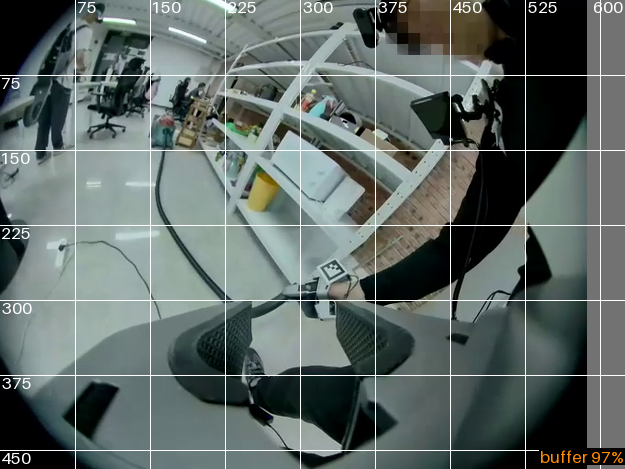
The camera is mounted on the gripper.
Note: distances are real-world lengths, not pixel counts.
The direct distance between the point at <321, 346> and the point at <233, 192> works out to 151 cm.
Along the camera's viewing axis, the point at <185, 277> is 72 cm out.
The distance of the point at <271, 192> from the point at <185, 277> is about 90 cm.
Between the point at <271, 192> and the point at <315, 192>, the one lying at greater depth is the point at <271, 192>.
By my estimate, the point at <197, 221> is 105 cm from the camera.
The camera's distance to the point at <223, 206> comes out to 134 cm.
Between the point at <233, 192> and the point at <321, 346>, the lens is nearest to the point at <321, 346>.
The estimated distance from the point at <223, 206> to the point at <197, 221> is 36 cm.
